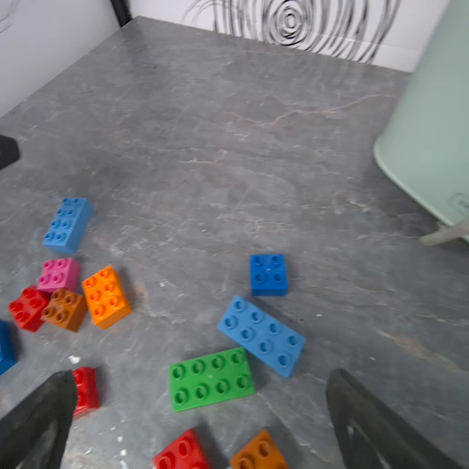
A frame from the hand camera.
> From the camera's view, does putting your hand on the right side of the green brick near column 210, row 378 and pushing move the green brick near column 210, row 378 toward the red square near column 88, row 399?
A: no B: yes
B
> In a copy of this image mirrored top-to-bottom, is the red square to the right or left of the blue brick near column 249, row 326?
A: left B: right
A
